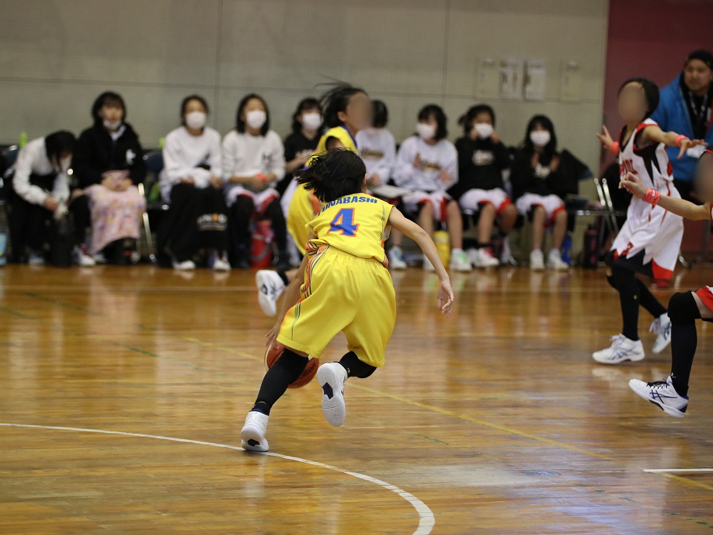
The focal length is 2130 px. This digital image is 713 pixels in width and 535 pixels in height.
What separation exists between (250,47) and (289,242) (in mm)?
3121

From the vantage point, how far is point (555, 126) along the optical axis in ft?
78.5

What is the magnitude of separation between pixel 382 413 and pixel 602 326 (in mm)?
5654

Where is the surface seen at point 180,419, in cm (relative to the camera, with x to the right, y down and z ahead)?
(-65, 56, 782)

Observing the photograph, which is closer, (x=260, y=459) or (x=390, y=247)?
(x=260, y=459)

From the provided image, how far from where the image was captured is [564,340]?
493 inches

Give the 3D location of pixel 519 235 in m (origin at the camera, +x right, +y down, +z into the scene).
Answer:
(1.80, -0.35, 23.48)

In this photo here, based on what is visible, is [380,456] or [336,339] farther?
[336,339]

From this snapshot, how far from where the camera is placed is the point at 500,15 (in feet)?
77.0

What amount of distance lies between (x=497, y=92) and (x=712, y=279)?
4480mm

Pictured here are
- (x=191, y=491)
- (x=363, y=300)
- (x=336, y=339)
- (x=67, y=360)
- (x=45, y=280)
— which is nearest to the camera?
(x=191, y=491)

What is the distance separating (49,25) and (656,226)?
11380 millimetres

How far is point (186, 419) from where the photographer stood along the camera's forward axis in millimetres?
7819

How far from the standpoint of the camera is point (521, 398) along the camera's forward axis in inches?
361

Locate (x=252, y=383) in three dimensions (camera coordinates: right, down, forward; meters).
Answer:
(-0.45, 0.50, 9.27)

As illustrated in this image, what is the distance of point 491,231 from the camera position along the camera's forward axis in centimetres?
2148

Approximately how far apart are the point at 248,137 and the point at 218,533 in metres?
14.9

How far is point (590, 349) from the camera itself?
12004mm

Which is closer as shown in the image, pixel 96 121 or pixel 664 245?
pixel 664 245

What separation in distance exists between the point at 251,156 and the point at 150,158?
947 millimetres

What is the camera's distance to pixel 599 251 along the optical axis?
22.0 metres

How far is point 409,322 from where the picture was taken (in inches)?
525

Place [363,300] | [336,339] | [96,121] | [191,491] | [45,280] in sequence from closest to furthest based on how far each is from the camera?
[191,491] → [363,300] → [336,339] → [45,280] → [96,121]
